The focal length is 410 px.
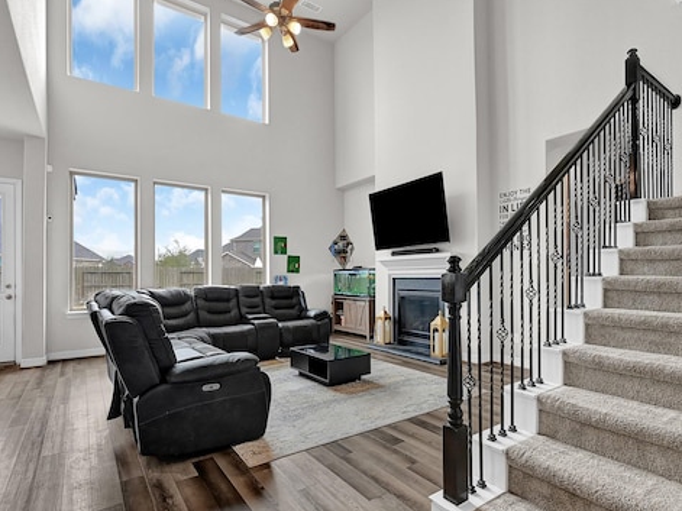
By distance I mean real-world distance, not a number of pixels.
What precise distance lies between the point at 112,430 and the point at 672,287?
3.81 meters

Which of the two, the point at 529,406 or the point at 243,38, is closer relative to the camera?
the point at 529,406

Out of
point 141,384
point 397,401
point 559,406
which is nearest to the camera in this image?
point 559,406

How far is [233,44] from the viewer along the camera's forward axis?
7826mm

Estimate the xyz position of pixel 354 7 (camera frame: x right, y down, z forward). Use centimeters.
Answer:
(27, -449, 772)

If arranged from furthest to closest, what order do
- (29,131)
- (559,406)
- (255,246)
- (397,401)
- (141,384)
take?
(255,246), (29,131), (397,401), (141,384), (559,406)

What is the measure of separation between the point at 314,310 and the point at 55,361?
3548 mm

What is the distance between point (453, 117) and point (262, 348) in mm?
3979

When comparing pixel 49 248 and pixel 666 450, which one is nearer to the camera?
pixel 666 450

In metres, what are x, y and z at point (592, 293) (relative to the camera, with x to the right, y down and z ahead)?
(1.56, 0.23, 2.43)

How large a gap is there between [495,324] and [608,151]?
257cm

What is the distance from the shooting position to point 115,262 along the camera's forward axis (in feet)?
21.4

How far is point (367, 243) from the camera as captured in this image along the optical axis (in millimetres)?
8040

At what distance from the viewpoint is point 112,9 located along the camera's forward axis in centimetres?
678

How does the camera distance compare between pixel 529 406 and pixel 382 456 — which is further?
pixel 382 456

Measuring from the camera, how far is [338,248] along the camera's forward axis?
27.4 ft

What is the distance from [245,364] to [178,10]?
6967 millimetres

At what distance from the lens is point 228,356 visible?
279cm

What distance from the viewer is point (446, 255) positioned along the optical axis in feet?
17.5

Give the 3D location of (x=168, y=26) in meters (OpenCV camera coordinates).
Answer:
(-2.82, -3.77, 7.24)

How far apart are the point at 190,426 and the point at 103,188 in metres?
5.14

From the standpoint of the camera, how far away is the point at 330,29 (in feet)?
17.9

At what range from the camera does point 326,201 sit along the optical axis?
848 centimetres
